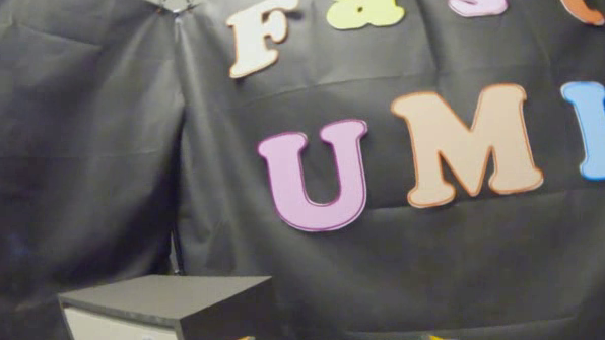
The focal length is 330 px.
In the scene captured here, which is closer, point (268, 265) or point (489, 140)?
point (489, 140)

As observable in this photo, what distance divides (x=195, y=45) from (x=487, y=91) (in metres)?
0.661

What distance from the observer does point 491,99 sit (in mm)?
475

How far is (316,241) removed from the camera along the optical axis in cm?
55.2

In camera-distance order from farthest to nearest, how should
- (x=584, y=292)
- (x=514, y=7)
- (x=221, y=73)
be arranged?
(x=221, y=73) > (x=514, y=7) > (x=584, y=292)

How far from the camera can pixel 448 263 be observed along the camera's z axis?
1.530 feet

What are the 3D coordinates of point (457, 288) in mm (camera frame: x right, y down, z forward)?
(243, 212, 453)

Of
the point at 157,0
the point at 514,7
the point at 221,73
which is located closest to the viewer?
the point at 514,7

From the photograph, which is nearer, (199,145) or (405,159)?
(405,159)

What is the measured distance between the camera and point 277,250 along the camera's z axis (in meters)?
0.575

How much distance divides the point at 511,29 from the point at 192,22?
0.742 meters

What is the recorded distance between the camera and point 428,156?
50.3cm

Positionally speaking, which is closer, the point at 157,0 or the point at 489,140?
the point at 489,140

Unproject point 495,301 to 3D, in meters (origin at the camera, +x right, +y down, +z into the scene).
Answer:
(0.307, 0.236, 0.426)

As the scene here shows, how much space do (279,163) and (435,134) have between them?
10.89 inches

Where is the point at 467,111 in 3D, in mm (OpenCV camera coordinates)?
(263, -118, 490)

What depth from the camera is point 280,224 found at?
1.908 ft

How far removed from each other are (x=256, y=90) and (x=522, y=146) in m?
0.503

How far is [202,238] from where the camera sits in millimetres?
641

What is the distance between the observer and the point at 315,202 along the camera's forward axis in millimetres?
565

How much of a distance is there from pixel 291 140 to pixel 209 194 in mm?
211

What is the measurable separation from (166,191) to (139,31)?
478 mm

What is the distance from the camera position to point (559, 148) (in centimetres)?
42.8
